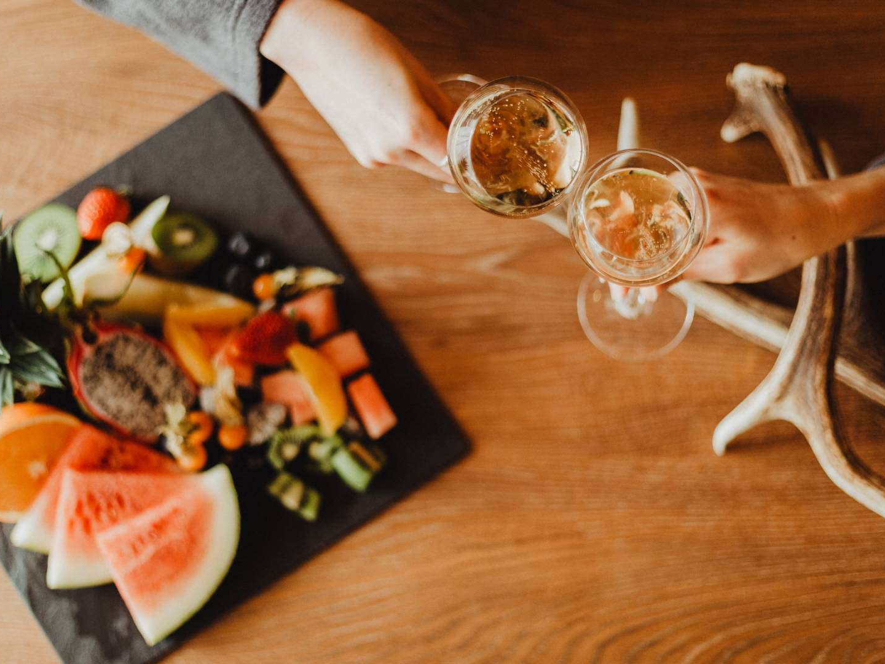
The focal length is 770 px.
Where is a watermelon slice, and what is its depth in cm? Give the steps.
Position in the image: (176, 553)
Edge pixels: (133, 619), (230, 473)
Span in the image = √((230 − 133)² + (619 − 473)²) = 175 px
Actual span ≈ 11.6 cm
Depth = focal length × actual span ÷ span in the image = 770 × 11.6 ÷ 175 = 51.0 cm
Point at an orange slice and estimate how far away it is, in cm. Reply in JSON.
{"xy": [15, 457], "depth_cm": 50.2}
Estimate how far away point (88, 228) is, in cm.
54.7
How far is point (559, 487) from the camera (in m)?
0.53
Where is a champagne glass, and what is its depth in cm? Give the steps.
Position in the image: (636, 251)
Edge pixels: (631, 359), (640, 149)
Span in the image = √((640 − 631)² + (359 − 149)²) = 210 px
Actual span ≈ 11.0 cm
Depth = focal length × actual span ÷ span in the image = 770 × 11.0 ÷ 210 = 40.3 cm
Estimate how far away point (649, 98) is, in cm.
55.5
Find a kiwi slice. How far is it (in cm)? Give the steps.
Position in the image: (45, 240)
Edge pixels: (27, 279), (64, 206)
Span in the image = √((64 − 27)² + (279 − 206)²) = 82 px
Actual span ≈ 5.9 cm
Depth = focal length × actual span ÷ span in the image = 770 × 5.9 ÷ 82 = 55.4 cm
